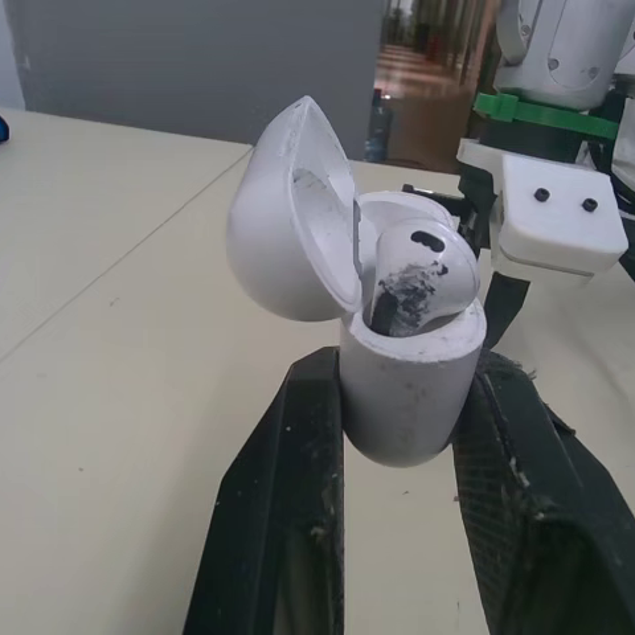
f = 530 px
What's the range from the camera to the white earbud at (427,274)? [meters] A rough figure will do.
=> ~0.07 meters
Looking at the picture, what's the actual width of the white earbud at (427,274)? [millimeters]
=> ~14 millimeters
